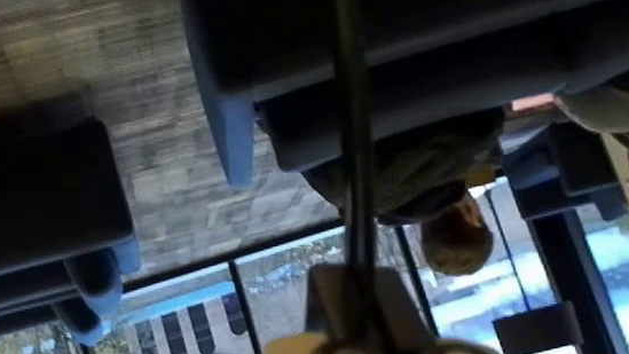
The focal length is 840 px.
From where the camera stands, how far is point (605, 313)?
5.954 meters

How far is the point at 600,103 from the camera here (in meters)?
2.348

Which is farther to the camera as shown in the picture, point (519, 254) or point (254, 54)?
point (519, 254)

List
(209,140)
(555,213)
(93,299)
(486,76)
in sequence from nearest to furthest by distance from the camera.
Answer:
(486,76), (93,299), (209,140), (555,213)

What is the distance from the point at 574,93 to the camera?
92.10 inches

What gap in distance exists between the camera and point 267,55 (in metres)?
1.931

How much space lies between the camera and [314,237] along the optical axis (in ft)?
22.681

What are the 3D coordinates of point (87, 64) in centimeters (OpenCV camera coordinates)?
(-81.8, -40.6, 298.8)

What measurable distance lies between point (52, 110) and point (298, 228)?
12.192 feet

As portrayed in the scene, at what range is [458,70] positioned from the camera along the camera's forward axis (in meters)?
2.089

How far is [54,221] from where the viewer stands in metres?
2.861

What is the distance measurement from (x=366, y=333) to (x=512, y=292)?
264.24 inches

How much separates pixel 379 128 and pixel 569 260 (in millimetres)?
4343

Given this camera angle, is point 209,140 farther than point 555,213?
No

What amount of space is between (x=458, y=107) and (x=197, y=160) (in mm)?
2475

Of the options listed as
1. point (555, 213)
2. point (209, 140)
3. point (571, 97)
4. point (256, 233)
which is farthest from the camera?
point (256, 233)

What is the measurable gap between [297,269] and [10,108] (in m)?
3.971

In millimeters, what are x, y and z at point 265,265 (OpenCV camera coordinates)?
(-406, 718, 6793)

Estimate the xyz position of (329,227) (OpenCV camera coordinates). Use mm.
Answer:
(112, 420, 6984)

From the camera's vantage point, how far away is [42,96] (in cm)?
310.1

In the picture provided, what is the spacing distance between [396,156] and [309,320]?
2.043 meters

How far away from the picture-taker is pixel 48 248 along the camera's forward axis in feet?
9.280

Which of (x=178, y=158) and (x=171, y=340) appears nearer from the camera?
(x=178, y=158)
